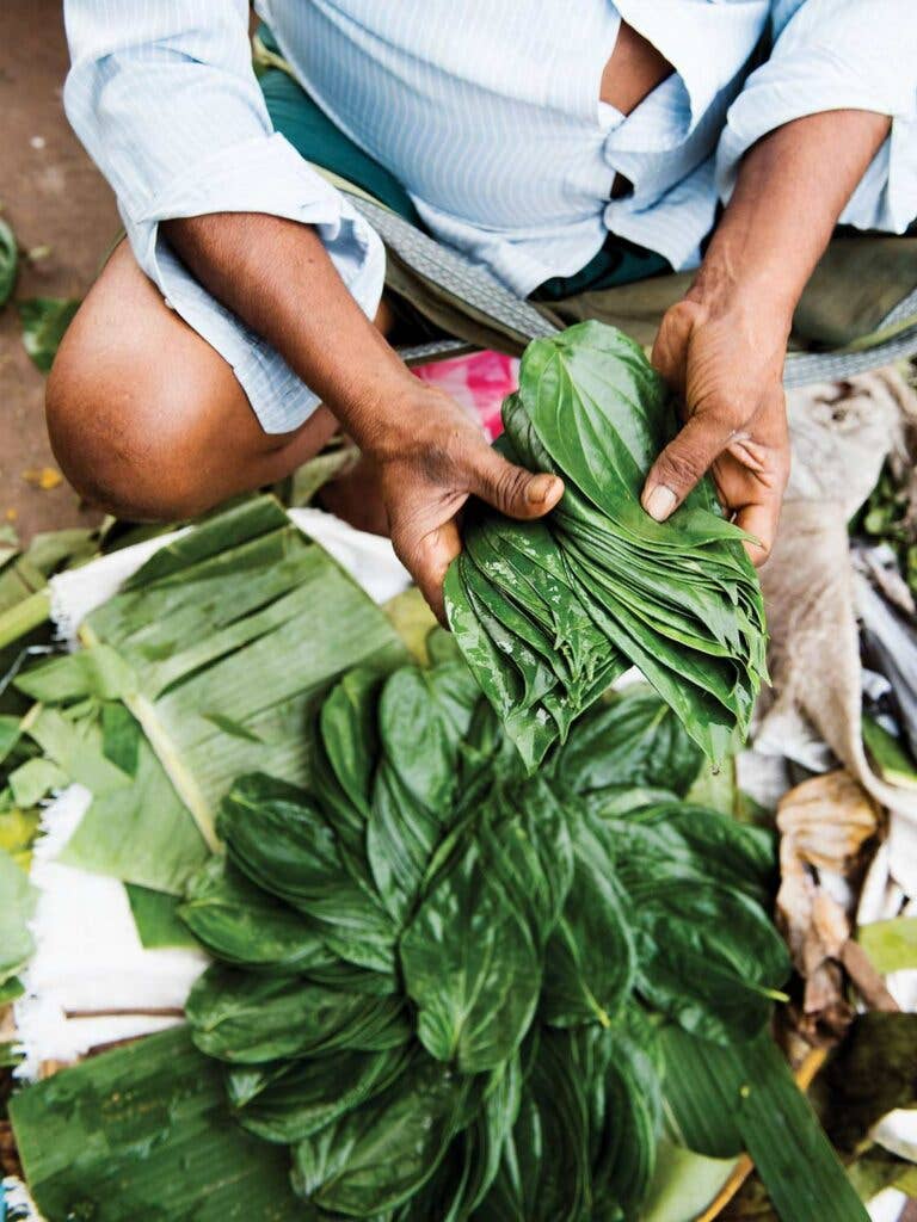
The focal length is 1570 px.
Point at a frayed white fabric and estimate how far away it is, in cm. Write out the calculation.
Location: (94, 906)
Opposite edges: (31, 1077), (295, 510)
Size in the image = √((295 − 31)² + (1077 − 510)²) = 625 px
Actual size ≈ 37.8 cm
Distance from the camera = focal length × actual size / size in the image = 1570 × 37.8 / 625 = 95.0 cm
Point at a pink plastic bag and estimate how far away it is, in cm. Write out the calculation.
Location: (475, 384)
Opposite edges: (418, 365), (506, 395)
Size in the image = √((506 − 418)² + (395 − 365)²) = 93 px
Actual size ≈ 6.7 cm
Distance from the camera = focal length × actual size / size in the image = 1570 × 6.7 / 93 = 113.1 cm
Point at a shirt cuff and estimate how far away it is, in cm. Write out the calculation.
Location: (272, 197)
Opposite edges: (244, 143), (283, 431)
Size in the image = √((283 − 244)² + (431 − 143)²) = 291 px
Actual size ≈ 15.9 cm
Distance from the camera = focal length × actual size / size in the image = 1570 × 15.9 / 291 = 85.8 cm
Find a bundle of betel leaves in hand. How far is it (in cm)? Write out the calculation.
Location: (603, 561)
Opposite edges: (562, 334), (713, 759)
Size in the image = √((713 − 562)² + (759 − 334)²) = 451 px
Actual size ≈ 21.9 cm
Distance from the camera = focal length × actual size / size in the image = 1570 × 21.9 / 451 = 76.2 cm
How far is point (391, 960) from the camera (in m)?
0.924
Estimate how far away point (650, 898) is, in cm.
95.5
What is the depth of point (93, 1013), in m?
0.944
